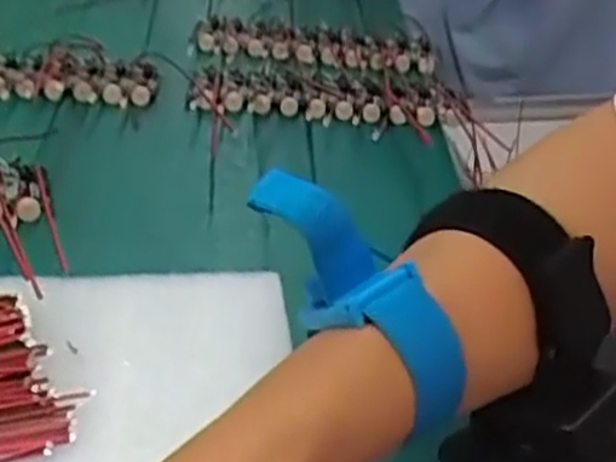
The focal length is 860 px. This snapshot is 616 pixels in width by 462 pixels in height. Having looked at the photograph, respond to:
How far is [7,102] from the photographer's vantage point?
1.586 feet

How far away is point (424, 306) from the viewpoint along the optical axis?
8.67 inches

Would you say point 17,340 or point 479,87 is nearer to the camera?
point 17,340

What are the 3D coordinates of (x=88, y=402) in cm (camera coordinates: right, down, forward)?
(-7.2, 5.7, 28.9)

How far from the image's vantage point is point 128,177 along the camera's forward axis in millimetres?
450

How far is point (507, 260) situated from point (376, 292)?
1.65 inches

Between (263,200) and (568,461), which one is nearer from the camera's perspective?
(263,200)

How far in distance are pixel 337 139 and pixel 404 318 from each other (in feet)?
0.870

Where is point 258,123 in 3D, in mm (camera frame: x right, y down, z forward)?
(-28, -60, 485)

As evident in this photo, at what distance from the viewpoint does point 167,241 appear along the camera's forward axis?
412mm

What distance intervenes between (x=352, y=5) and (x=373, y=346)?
47.7cm

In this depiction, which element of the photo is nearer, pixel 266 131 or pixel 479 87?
pixel 266 131

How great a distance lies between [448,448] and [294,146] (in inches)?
9.45

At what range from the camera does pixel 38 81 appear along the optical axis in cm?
50.0

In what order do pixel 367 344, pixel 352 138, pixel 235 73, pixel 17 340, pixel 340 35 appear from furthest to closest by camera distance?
pixel 340 35
pixel 235 73
pixel 352 138
pixel 17 340
pixel 367 344

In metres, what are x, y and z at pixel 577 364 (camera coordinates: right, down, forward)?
(0.077, 0.038, 0.243)

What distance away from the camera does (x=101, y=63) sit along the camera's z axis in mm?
518

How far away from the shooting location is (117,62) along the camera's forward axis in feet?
1.710

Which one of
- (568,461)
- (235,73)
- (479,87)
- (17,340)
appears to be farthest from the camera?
(479,87)

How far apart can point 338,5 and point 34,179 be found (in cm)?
30.8

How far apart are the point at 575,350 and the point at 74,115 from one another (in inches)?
12.99

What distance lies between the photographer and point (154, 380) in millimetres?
308

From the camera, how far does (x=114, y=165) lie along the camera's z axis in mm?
456
